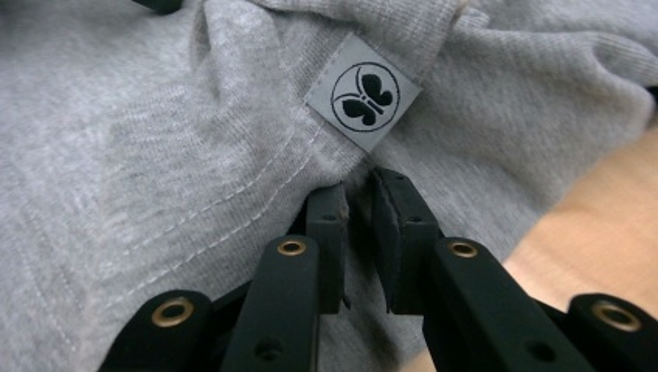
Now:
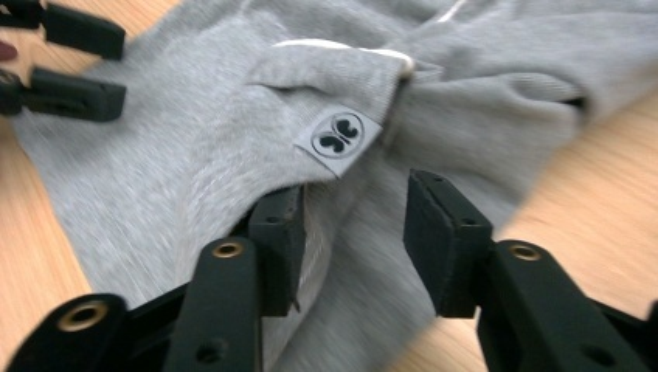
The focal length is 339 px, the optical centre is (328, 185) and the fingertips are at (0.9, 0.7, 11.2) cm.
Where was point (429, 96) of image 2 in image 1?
[471, 48]
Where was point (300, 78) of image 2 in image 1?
[304, 1]
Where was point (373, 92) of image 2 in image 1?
[413, 41]
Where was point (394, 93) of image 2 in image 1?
[441, 46]
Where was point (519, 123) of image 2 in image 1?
[584, 107]
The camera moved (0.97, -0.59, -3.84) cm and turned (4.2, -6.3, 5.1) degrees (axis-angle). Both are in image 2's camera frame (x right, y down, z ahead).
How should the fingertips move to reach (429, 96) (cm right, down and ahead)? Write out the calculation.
Same point in image 1: (471, 48)
Lens distortion: small
Without the rotation = (471, 48) rotated by (-4.2, 6.3, -5.1) degrees = (500, 56)
Disparity in x = 500 - 429 = 71 px
Pixels from centre = 500 - 328 = 172 px
Depth = (focal length × move right - pixels from centre × move ahead) / disparity = (339 × 0.97 - 172 × (-3.84)) / 71 = (328.83 - (-660.48)) / 71 = 989.31 / 71 = 13.9 cm
Right of the camera = (x - centre x) × depth / focal length = (429 - 328) × 13.9 / 339 = 4.1 cm
Down from the camera = (y - centre y) × depth / focal length = (96 - 185) × 13.9 / 339 = -3.6 cm
Offset = (right, down, depth) - fingertips = (4.1, -3.6, 13.9) - (0.9, 0.7, 11.2) = (3.2, -4.3, 2.7) cm
Between the fingers? no
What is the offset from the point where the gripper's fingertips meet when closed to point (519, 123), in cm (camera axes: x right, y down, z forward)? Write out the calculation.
Same point in image 1: (584, 107)
Lens distortion: small
Without the rotation = (584, 107) rotated by (-4.2, 6.3, -5.1) degrees = (635, 101)
Disparity in x = 635 - 519 = 116 px
Pixels from centre = 635 - 328 = 307 px
Depth = (focal length × move right - pixels from centre × move ahead) / disparity = (339 × 0.97 - 307 × (-3.84)) / 116 = (328.83 - (-1178.88)) / 116 = 1507.71 / 116 = 13.0 cm
Right of the camera = (x - centre x) × depth / focal length = (519 - 328) × 13.0 / 339 = 7.3 cm
Down from the camera = (y - centre y) × depth / focal length = (123 - 185) × 13.0 / 339 = -2.4 cm
Offset = (right, down, depth) - fingertips = (7.3, -2.4, 13.0) - (0.9, 0.7, 11.2) = (6.4, -3.1, 1.8) cm
Between the fingers? no
